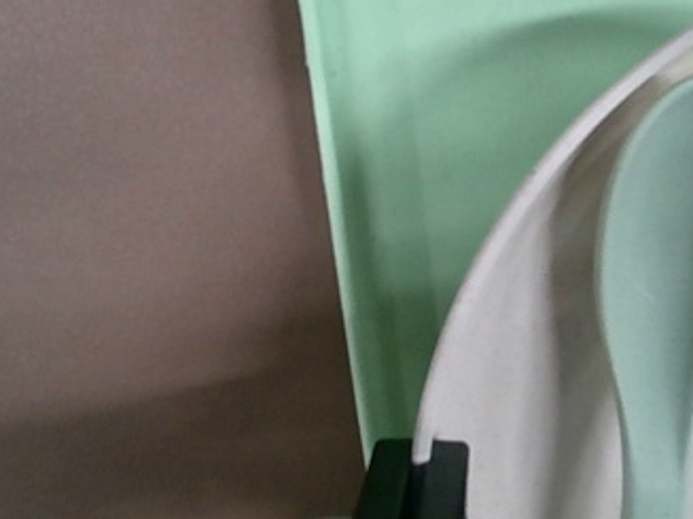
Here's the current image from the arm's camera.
Quick one: depth of pixel (672,7)? (Unit: cm) Roughly is fine. 19 centimetres
Pixel (526,299) closer than pixel (3,407)? (yes/no) Yes
Tell me how far into the scene pixel (677,240) sits, measured from the camera. (Unit: cm) Roughly is fine. 15 centimetres
